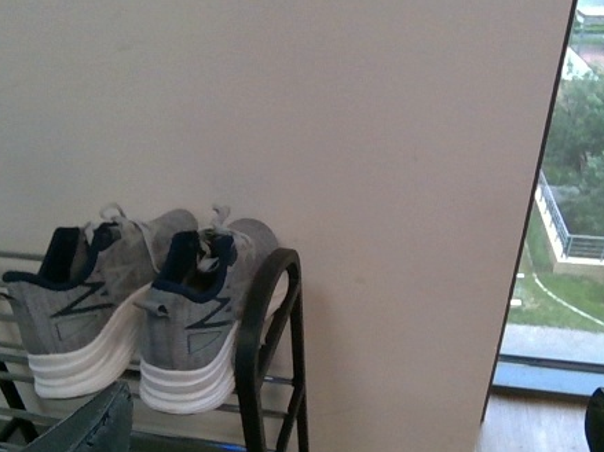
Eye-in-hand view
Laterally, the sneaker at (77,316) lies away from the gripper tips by 18.8 cm to the left.
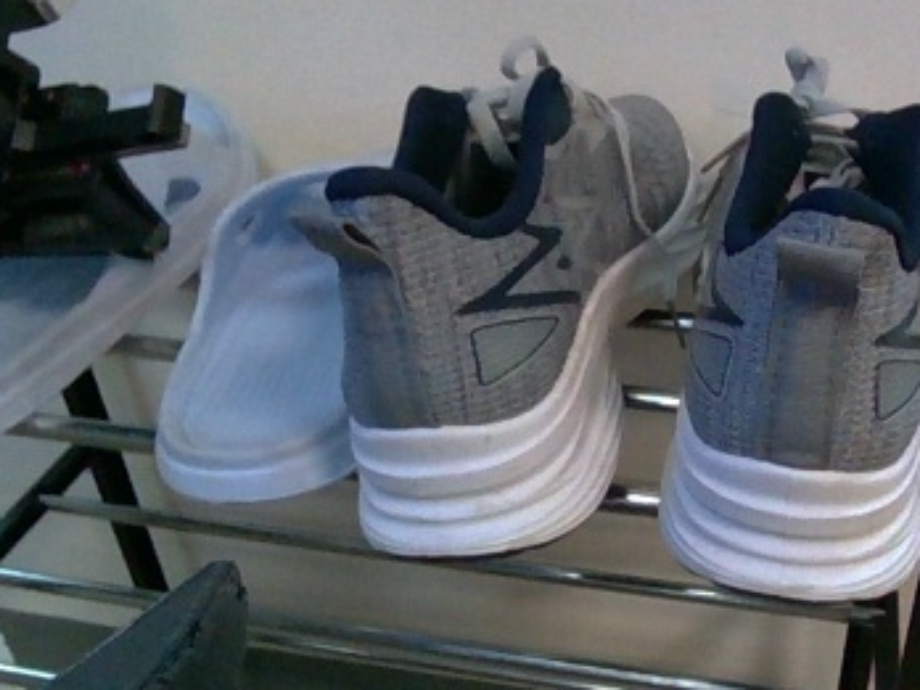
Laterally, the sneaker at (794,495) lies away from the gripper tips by 4.9 cm to the right.
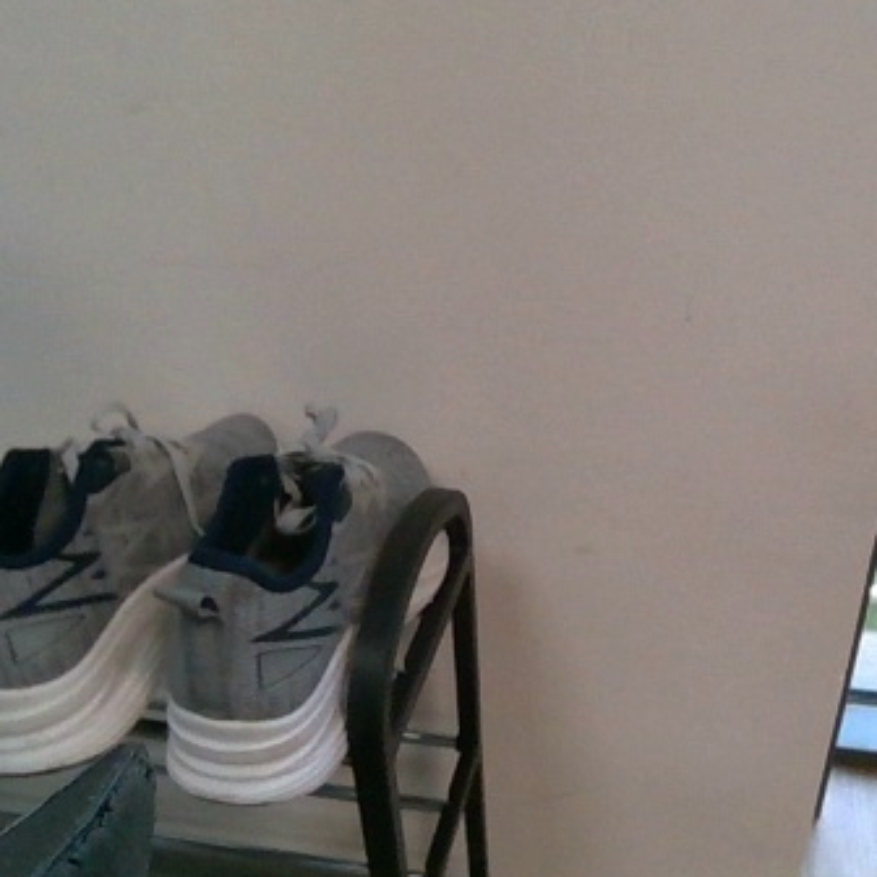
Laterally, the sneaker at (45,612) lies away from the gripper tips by 19.0 cm to the left.
